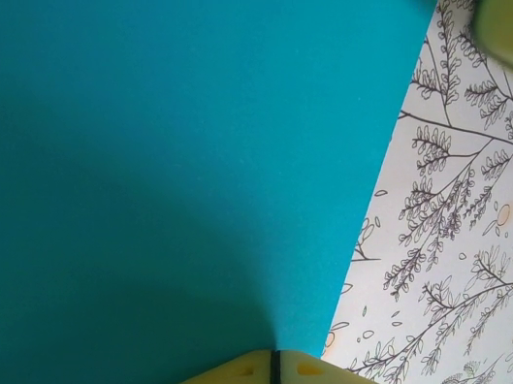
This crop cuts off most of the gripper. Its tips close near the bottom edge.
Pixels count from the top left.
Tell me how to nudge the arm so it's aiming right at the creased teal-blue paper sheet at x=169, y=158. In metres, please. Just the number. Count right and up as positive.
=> (-0.019, +0.054)
